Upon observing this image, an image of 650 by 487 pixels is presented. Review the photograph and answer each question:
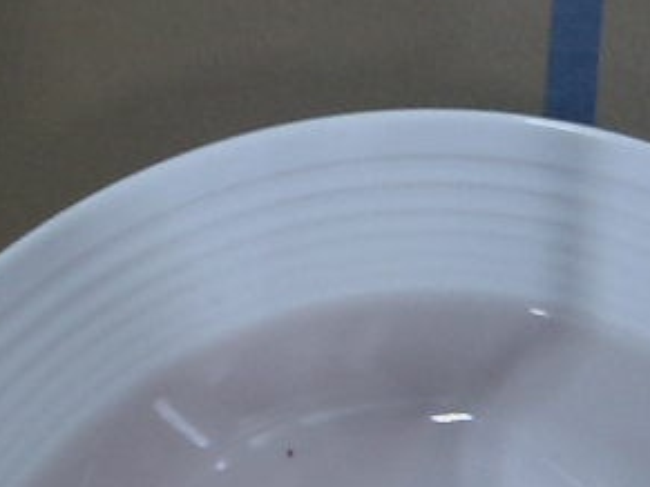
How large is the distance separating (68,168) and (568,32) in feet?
0.323

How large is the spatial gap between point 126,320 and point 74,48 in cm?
6.4

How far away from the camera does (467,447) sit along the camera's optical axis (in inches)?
7.00

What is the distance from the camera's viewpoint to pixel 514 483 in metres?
0.178

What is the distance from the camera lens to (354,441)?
0.583 feet

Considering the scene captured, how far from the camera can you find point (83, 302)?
5.97 inches

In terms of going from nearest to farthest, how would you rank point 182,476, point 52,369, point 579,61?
point 52,369, point 182,476, point 579,61

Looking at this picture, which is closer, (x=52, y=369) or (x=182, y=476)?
(x=52, y=369)

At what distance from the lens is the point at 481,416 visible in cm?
17.4

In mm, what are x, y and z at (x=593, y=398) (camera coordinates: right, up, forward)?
(41, -24, 168)

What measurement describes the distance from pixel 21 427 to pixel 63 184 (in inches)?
2.07

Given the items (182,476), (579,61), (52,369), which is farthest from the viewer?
(579,61)

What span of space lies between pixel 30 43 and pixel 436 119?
0.271ft

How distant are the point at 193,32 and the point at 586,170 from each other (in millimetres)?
79

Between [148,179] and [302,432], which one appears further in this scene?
[302,432]

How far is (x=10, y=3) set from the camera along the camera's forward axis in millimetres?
192

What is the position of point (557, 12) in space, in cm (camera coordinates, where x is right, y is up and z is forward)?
(4.5, 4.5, 20.1)

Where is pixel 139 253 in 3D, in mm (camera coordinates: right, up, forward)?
(-27, -2, 152)

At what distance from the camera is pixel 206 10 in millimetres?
195

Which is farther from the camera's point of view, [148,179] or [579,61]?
[579,61]

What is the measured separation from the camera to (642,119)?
0.200 metres

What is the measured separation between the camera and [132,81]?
0.192m
